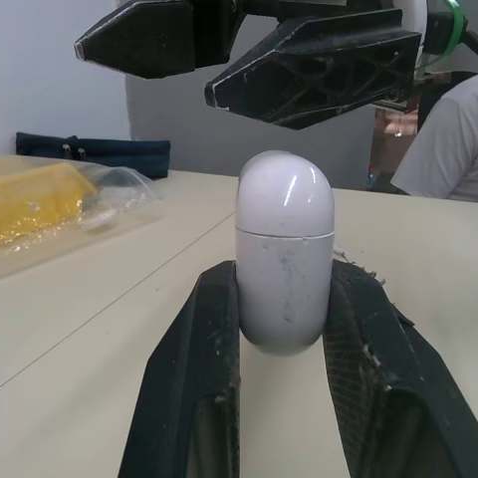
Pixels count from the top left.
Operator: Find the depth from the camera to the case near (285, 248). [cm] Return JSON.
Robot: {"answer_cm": 7.7}
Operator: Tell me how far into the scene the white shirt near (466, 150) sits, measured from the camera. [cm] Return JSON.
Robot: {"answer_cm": 86.1}
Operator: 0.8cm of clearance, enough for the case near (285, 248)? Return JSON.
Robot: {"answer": false}
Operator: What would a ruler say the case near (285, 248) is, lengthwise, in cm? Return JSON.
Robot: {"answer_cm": 4.4}
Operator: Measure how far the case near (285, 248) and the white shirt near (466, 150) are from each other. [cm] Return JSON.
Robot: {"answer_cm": 94.2}
